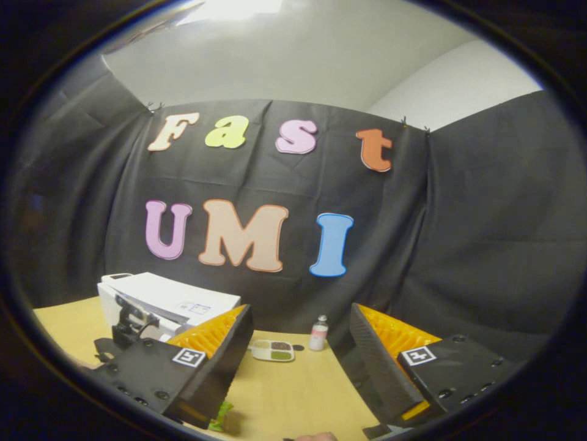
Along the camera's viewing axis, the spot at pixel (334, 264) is 83 cm out.
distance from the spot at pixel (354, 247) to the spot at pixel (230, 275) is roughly 58 cm
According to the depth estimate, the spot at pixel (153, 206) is 79 cm from the camera.
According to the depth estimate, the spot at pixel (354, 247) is 85 cm from the camera.
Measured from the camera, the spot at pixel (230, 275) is 79 cm away.
